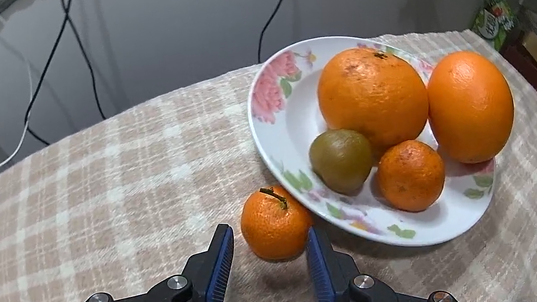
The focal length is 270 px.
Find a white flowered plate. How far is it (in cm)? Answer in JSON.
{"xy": [276, 92], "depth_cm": 17.4}
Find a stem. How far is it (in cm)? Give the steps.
Location: (283, 202)
Edge pixels: (263, 188), (287, 206)
Span in the image = √((287 − 263)² + (206 − 188)²) = 30 px
Actual span ≈ 1.4 cm
Distance from the camera = focal length × actual span ÷ span in the image = 270 × 1.4 ÷ 30 = 12.6 cm
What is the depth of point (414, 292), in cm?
12.5
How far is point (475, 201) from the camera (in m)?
0.125
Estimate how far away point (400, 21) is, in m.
0.466
